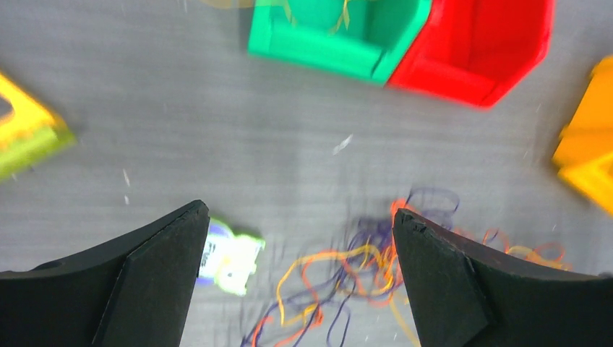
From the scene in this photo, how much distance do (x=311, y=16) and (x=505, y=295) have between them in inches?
10.59

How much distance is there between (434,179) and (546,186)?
6.63 inches

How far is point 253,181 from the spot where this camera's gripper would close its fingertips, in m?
0.134

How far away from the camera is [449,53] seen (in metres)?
0.321

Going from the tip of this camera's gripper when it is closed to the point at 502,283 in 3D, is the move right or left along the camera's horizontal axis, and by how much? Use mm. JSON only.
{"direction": "right", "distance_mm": 46}

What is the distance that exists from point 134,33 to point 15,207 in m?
0.156

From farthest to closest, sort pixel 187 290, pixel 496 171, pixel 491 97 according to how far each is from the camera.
1. pixel 496 171
2. pixel 491 97
3. pixel 187 290

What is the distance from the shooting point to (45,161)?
22.9cm

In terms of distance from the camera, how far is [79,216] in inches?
9.37

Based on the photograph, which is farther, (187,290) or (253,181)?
(253,181)

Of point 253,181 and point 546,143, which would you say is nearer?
point 253,181

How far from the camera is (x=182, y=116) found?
25.4 cm

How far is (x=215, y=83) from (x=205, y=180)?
0.081 meters

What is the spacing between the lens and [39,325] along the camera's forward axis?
0.057 m

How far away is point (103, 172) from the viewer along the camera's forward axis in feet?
0.788

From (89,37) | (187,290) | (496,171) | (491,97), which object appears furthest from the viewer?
(496,171)

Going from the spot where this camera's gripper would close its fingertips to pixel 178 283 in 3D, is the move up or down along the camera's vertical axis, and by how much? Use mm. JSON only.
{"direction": "down", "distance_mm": 22}

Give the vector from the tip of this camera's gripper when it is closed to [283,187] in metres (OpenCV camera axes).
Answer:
(-0.018, -0.006, 0.134)

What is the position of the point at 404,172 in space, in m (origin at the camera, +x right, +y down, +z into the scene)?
(0.100, -0.002, 0.320)

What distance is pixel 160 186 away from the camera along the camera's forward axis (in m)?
0.253

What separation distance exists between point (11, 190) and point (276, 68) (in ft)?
0.722

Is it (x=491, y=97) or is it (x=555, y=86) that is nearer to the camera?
(x=491, y=97)

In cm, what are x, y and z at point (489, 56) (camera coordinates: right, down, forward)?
(17.9, -11.6, 30.4)

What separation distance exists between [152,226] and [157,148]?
0.526 feet

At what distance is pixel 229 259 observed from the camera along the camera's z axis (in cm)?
25.7

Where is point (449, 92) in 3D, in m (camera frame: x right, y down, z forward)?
(0.132, -0.076, 0.287)

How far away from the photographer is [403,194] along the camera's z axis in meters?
0.322
